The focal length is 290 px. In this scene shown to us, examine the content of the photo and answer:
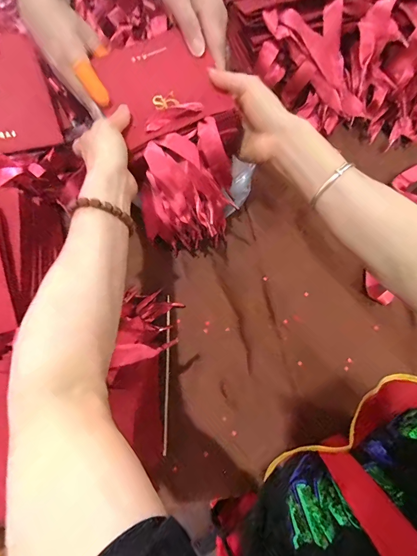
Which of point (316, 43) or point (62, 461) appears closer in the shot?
point (62, 461)

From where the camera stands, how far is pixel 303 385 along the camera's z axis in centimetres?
36.9

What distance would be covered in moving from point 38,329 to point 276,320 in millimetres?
283

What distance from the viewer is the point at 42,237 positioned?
0.360 m

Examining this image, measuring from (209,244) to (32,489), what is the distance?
30.8cm

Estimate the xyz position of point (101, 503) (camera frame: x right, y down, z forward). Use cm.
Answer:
(-6.1, 12.8, 16.4)

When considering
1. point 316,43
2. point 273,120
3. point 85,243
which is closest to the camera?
point 85,243

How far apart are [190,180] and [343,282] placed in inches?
9.70

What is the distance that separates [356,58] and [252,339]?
0.367 meters

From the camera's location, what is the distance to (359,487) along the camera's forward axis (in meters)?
0.187

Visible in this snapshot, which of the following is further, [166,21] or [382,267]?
[166,21]

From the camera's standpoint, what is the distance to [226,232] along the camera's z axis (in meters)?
0.406

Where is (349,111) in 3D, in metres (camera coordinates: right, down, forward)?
(0.194, -0.229, 0.397)

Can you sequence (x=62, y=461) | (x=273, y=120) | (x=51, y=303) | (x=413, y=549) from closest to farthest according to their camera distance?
(x=413, y=549) < (x=62, y=461) < (x=51, y=303) < (x=273, y=120)

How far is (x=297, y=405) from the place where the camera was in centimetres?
36.1

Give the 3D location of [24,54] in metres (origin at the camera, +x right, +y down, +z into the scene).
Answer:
(-0.228, -0.277, 0.357)

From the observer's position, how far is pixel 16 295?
0.315 m

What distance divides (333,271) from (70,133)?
1.335 ft

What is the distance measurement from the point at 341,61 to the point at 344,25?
0.113ft

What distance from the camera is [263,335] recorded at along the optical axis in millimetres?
384

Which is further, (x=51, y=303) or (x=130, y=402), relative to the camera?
(x=130, y=402)

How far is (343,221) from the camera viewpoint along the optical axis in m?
0.291

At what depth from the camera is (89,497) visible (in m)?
0.165
